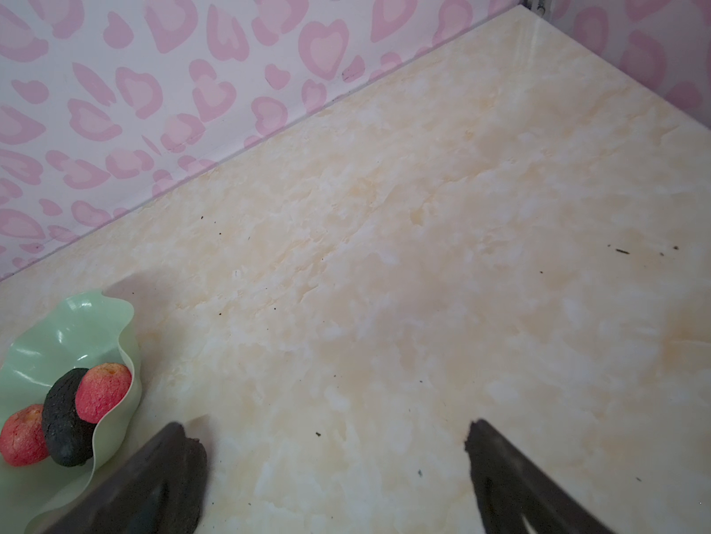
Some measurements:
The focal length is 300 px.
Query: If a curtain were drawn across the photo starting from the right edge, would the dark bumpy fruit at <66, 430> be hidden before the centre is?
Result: no
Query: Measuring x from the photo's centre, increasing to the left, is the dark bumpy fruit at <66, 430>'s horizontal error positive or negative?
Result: positive
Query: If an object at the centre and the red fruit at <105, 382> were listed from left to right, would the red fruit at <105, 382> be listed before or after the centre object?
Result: before
